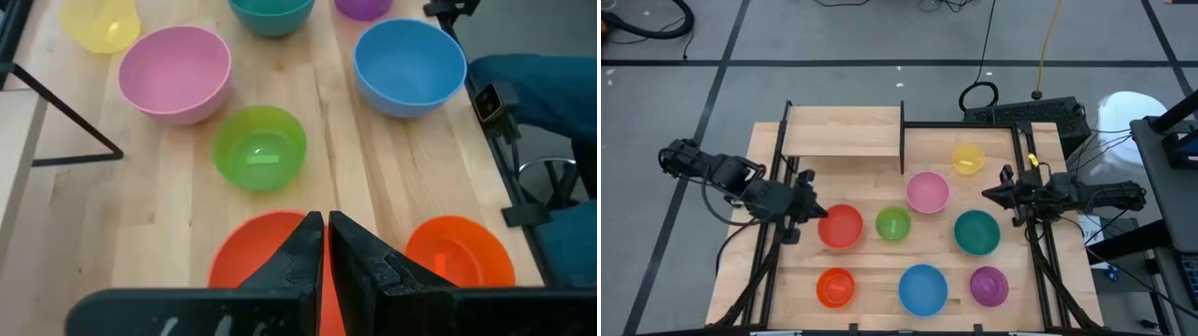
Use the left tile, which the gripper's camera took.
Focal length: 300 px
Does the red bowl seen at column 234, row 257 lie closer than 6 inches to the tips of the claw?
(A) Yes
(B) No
B
